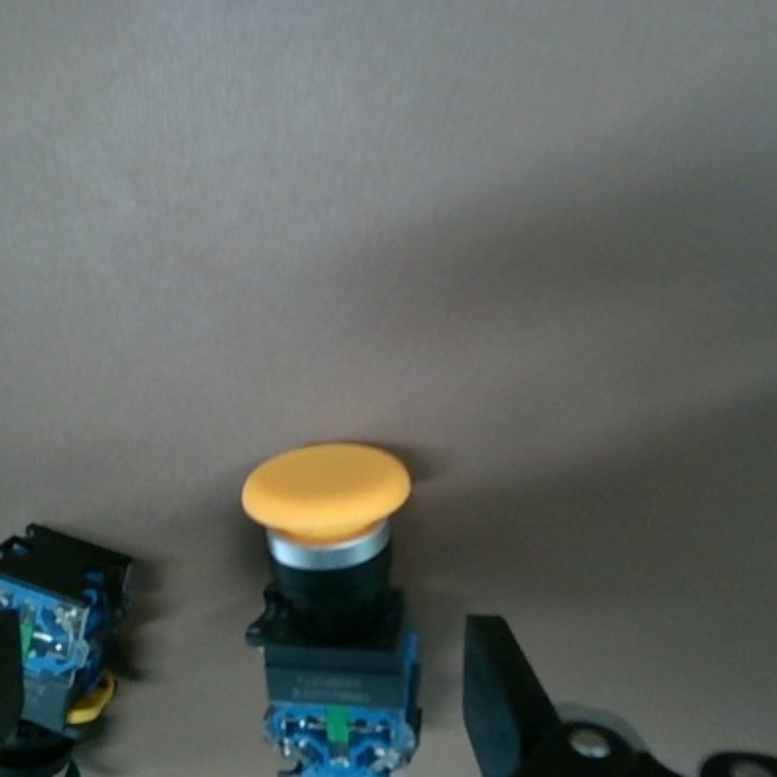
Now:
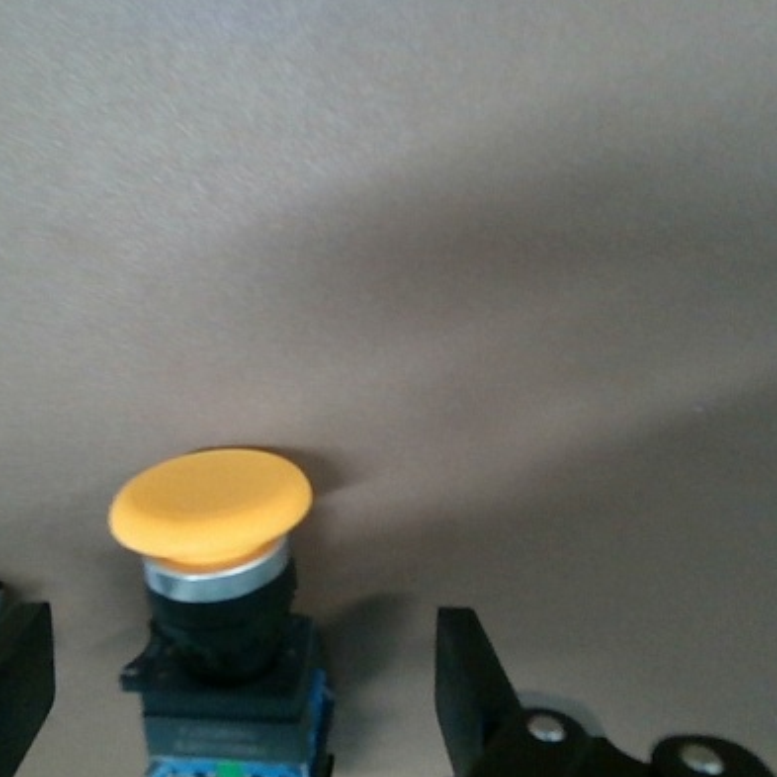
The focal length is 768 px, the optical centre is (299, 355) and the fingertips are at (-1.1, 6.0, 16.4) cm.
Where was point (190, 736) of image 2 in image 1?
[306, 684]
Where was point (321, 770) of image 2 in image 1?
[413, 718]
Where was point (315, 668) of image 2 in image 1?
[409, 633]
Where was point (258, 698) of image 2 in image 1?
[364, 653]
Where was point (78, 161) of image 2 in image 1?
[211, 200]
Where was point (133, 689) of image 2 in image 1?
[257, 644]
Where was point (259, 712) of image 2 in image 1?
[366, 664]
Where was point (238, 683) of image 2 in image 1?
[347, 640]
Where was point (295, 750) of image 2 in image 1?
[395, 697]
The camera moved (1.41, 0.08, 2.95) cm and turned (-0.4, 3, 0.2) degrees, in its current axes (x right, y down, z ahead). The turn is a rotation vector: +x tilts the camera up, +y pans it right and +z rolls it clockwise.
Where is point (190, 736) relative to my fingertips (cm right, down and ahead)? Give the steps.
In image 1: (306, 684)
Lens distortion: small
With the camera's turn undone = (306, 684) rotated by (0.4, -3, -0.2) degrees = (267, 678)
Parallax in x = 267 - 190 = 77 px
Pixels from centre = 267 - 299 = -32 px
Depth = (focal length * move right - pixels from centre * move ahead) / parallax = (768 * 1.41 - (-32) * 2.95) / 77 = (1082.88 - (-94.4)) / 77 = 1177.28 / 77 = 15.3 cm
Right of the camera = (x - centre x) * depth / focal length = (190 - 299) * 15.3 / 768 = -2.2 cm
Down from the camera = (y - centre y) * depth / focal length = (736 - 355) * 15.3 / 768 = 7.6 cm
Offset = (right, down, depth) - fingertips = (-2.2, 7.6, 15.3) - (-1.1, 6.0, 16.4) = (-1.1, 1.6, -1.1) cm
Between the fingers? maybe
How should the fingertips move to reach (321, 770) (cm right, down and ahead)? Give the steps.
In image 1: (413, 718)
Lens distortion: small
With the camera's turn undone = (413, 718) rotated by (0.4, -3, -0.2) degrees = (373, 709)
Parallax in y = 709 - 770 = -61 px
Pixels from centre = 709 - 355 = 354 px
Depth = (focal length * move down - pixels from centre * move ahead) / parallax = (768 * 0.08 - 354 * 2.95) / (-61) = (61.44 - 1044.3) / (-61) = -982.86 / (-61) = 16.1 cm
Right of the camera = (x - centre x) * depth / focal length = (321 - 299) * 16.1 / 768 = 0.5 cm
Down from the camera = (y - centre y) * depth / focal length = (770 - 355) * 16.1 / 768 = 8.7 cm
Offset = (right, down, depth) - fingertips = (0.5, 8.7, 16.1) - (-1.1, 6.0, 16.4) = (1.6, 2.7, -0.3) cm
Between the fingers? no
